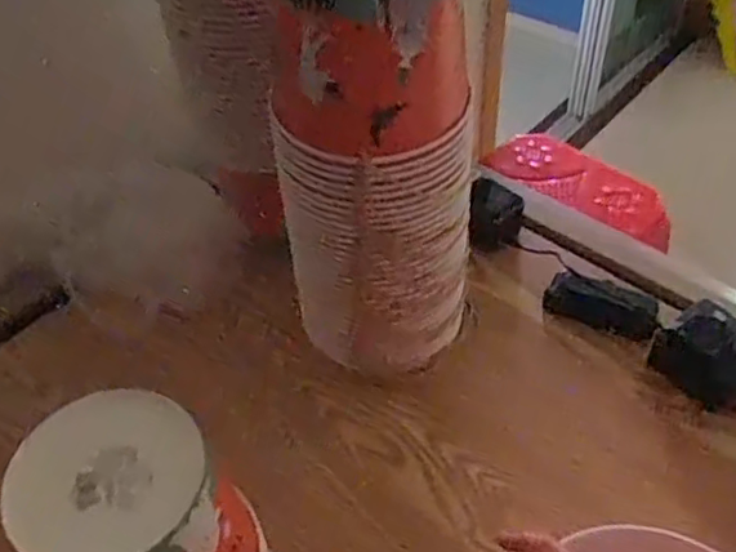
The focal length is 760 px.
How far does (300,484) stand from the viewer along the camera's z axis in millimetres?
667

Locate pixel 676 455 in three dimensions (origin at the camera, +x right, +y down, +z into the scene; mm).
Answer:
(266, 155, 662)

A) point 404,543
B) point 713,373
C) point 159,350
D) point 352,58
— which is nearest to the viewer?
point 352,58

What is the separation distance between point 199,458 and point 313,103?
0.252 metres

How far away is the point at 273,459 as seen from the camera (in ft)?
2.239

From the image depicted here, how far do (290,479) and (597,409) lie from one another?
28.5 cm

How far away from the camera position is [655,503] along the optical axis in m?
0.630

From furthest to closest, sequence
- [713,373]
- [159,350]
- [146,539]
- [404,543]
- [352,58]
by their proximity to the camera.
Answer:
1. [159,350]
2. [713,373]
3. [404,543]
4. [352,58]
5. [146,539]

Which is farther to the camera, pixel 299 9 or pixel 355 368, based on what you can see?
pixel 355 368

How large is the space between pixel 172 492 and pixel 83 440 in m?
0.078

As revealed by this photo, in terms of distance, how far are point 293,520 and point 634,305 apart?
39.0cm

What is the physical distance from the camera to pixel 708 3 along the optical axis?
6.825ft

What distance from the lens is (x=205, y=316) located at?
2.582 ft

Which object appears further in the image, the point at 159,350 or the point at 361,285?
the point at 159,350

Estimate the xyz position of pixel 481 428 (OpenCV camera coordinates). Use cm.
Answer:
(10.2, 13.8, 68.7)

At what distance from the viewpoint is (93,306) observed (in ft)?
2.523

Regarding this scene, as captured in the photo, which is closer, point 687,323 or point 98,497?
point 98,497

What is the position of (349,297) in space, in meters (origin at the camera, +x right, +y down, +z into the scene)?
(-0.016, 0.018, 0.658)

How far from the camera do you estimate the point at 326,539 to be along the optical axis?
2.077 ft

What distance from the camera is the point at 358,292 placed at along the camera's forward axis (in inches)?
25.63

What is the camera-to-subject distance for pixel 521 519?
0.623m

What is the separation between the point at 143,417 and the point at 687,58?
220.1 cm

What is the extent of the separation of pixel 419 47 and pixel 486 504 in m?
0.373
